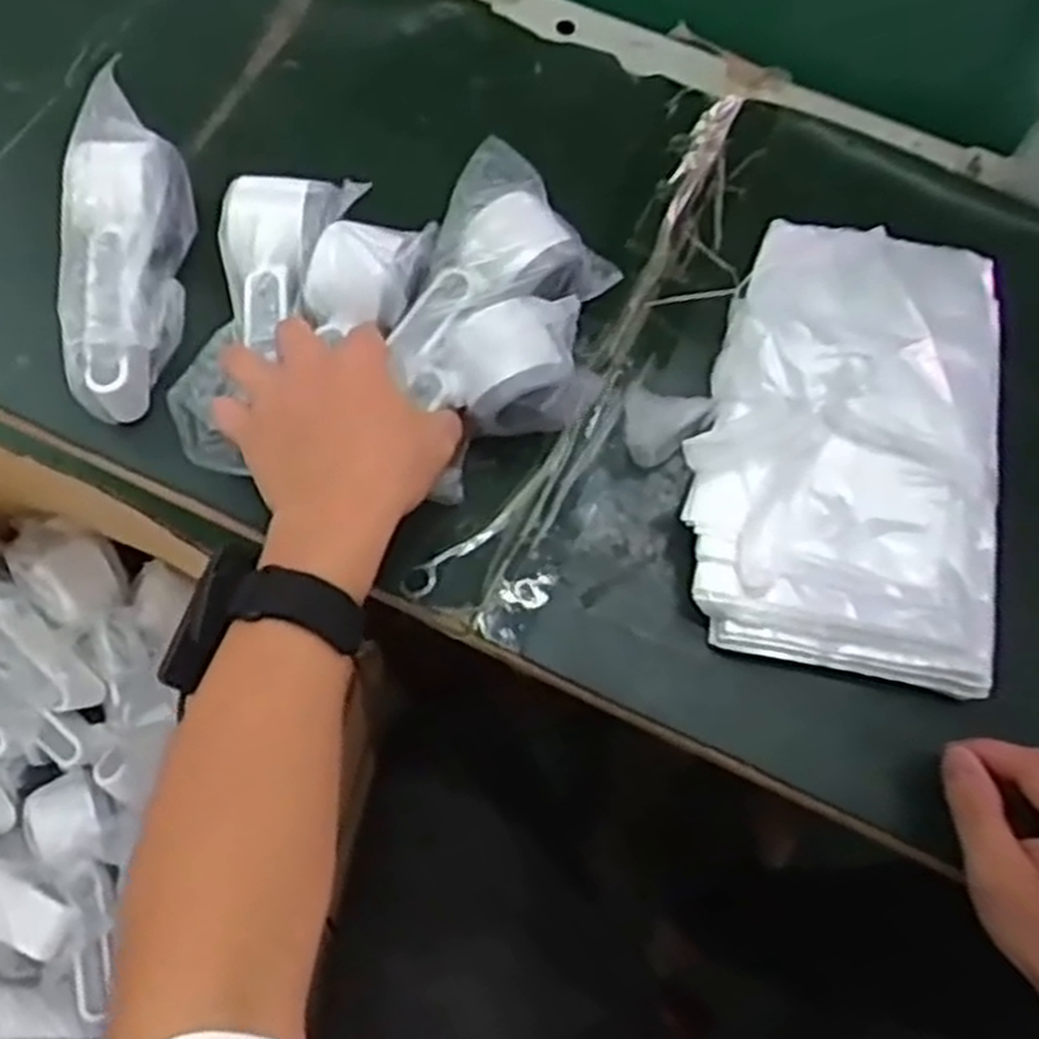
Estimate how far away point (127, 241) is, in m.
0.531
